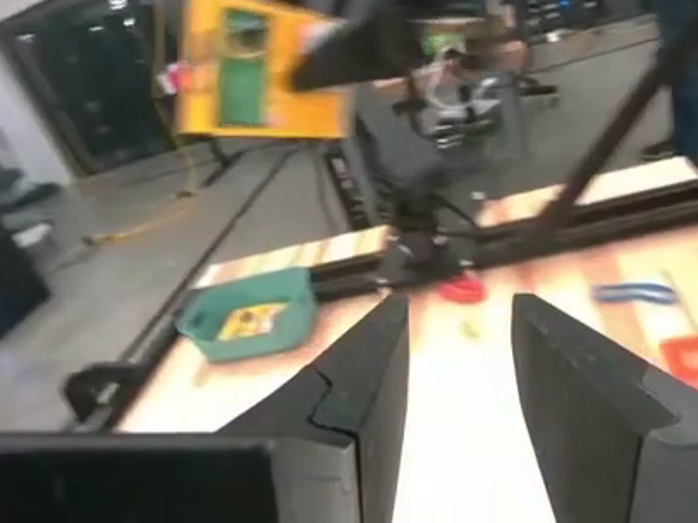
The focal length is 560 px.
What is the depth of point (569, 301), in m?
0.580
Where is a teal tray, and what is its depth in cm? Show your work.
Location: (279, 288)
Opposite edges: (181, 332), (315, 303)
Size in pixels = sqrt((315 - 181)^2 + (332 - 303)^2) = 137 px
Real size ≈ 16.5 cm
Depth = focal length * real size / size in pixels = 560 * 16.5 / 137 = 67.4 cm
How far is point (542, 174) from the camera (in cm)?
255.8
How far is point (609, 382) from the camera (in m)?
0.069
